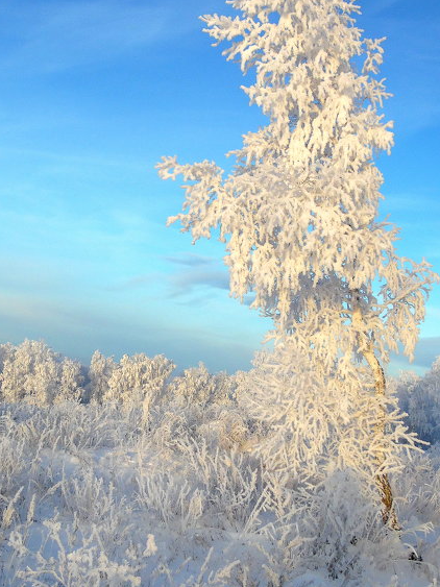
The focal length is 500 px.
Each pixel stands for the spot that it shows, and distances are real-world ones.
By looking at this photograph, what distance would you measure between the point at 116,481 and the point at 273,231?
3.92 m

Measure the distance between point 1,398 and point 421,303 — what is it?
80.4 feet

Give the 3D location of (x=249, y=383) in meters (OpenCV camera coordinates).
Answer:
(0.42, 1.27, 7.14)

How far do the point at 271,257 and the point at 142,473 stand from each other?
3218mm

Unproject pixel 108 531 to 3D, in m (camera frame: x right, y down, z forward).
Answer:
(-0.97, 2.06, 4.37)

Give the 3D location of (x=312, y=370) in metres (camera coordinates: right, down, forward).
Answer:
(1.12, 0.93, 6.13)

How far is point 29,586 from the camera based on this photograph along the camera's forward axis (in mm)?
3718

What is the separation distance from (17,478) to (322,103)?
6208mm

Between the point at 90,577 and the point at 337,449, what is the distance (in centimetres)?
376

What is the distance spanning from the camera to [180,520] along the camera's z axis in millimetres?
4951

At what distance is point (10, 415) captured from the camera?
32.9 ft

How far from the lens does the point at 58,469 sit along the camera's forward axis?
6998mm

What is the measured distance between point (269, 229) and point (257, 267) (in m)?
0.52

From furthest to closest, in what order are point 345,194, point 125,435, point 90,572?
point 125,435 > point 345,194 > point 90,572

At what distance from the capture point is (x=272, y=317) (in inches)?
276

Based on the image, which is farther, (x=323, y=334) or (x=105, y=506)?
(x=323, y=334)

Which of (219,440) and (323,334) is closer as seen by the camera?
(323,334)

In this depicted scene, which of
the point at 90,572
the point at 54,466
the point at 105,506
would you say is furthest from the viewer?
the point at 54,466

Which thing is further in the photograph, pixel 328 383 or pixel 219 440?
pixel 219 440

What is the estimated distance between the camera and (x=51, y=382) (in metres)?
25.1

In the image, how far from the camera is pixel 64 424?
383 inches

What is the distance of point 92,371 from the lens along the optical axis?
3029cm

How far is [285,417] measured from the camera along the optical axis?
6.78 meters
